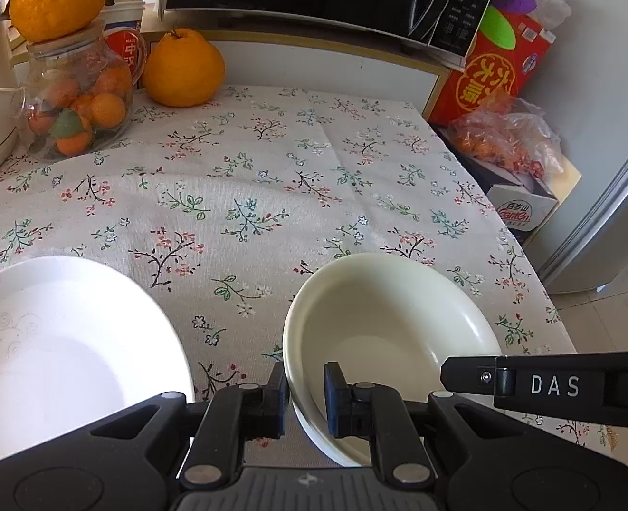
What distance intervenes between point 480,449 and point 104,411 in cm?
16.2

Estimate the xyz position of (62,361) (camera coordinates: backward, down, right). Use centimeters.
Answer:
(-14.6, 5.3, -13.4)

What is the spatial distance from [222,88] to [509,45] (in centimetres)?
47.1

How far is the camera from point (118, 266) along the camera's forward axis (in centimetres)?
21.7

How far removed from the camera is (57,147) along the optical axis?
0.26m

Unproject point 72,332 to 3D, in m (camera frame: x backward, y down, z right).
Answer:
(-0.155, 0.038, -0.130)

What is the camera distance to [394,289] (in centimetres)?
18.1

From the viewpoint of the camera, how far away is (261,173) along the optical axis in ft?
1.06

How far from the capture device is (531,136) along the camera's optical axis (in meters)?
0.58

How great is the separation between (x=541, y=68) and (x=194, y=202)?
2.845 ft

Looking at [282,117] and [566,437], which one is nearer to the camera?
[566,437]

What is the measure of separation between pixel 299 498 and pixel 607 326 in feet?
4.00

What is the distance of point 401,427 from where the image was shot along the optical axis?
0.244ft

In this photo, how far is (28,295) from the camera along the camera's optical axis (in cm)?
15.2

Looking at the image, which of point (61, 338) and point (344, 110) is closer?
point (61, 338)

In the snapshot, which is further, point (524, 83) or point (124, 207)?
point (524, 83)

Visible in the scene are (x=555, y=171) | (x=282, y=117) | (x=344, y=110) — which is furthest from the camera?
(x=555, y=171)

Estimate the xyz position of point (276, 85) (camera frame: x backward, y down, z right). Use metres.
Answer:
(-0.482, -0.253, -0.054)

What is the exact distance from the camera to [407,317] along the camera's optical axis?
183 mm

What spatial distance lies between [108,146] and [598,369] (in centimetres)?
38.7

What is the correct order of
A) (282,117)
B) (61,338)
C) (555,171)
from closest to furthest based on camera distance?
1. (61,338)
2. (282,117)
3. (555,171)

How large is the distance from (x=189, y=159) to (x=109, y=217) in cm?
10.1

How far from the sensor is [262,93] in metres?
0.44
